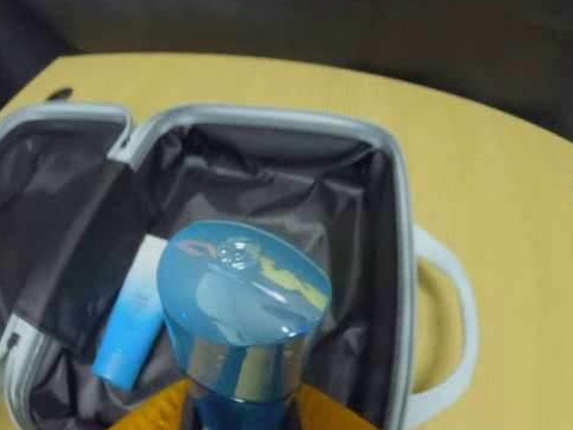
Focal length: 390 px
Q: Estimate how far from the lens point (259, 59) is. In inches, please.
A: It's roughly 22.4 in from the lens.
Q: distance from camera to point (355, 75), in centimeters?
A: Roughly 53.0 cm from the viewpoint.
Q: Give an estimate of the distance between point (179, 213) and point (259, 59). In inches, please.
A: Close to 14.7 in.
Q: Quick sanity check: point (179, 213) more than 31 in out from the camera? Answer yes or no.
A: No
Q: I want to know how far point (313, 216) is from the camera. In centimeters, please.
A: 34.3 cm.
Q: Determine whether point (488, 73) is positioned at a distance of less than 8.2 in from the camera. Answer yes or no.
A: No
